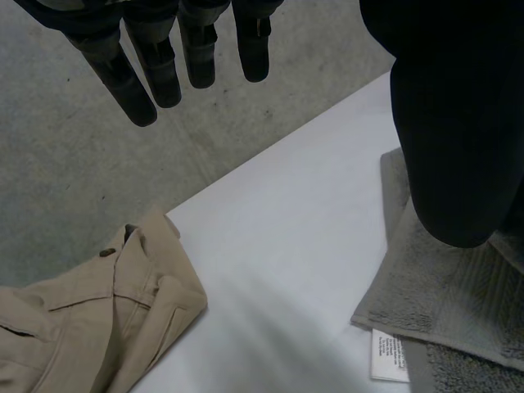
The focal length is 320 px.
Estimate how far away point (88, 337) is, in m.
0.271
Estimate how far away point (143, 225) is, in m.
0.481
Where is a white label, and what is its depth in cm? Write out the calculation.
Location: (389, 356)
Opposite edges: (371, 355), (405, 356)
Size in the image = √((405 − 371)² + (356 − 355)²) = 34 px
Physical size ≈ 2.2 cm
Depth = focal length × physical size ÷ size in the image = 320 × 2.2 ÷ 34 = 20.7 cm
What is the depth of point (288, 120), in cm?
82.6
